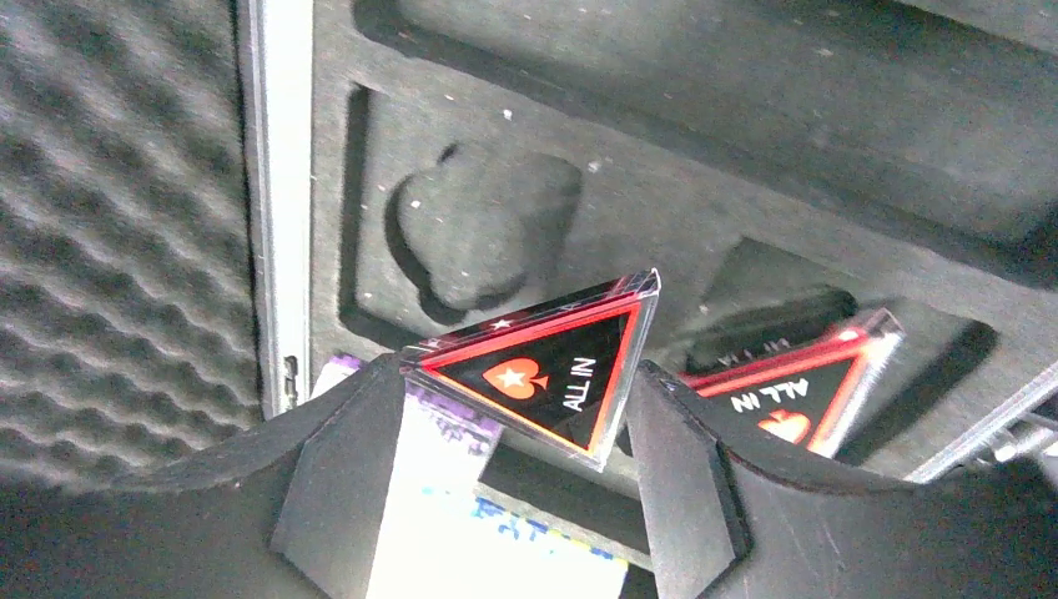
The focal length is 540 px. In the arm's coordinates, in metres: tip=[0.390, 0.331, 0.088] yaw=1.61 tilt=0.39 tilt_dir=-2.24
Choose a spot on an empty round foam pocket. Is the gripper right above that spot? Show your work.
Empty round foam pocket: pixel (480, 237)
Spot straight below the gripper: (513, 365)
Gap right in the image ≈ -0.023 m
Gap up in the image ≈ 0.016 m
Image right, in the arm's axes = (cos(yaw), sin(yaw)) = (cos(1.61), sin(1.61)) = (-0.039, 0.999)
Image up, in the arm's axes = (-sin(yaw), cos(yaw)) = (-0.999, -0.039)
Move = gap right × image right + gap up × image up = -0.023 × (-0.039, 0.999) + 0.016 × (-0.999, -0.039) = (-0.015, -0.024) m
Target = tip + move = (0.390, 0.331) + (-0.015, -0.024) = (0.375, 0.307) m
Distance to move = √((-0.015)² + (-0.024)²) = 0.028 m
Lined up (within 0.02 m)? 0.028 ≥ 0.02, so no
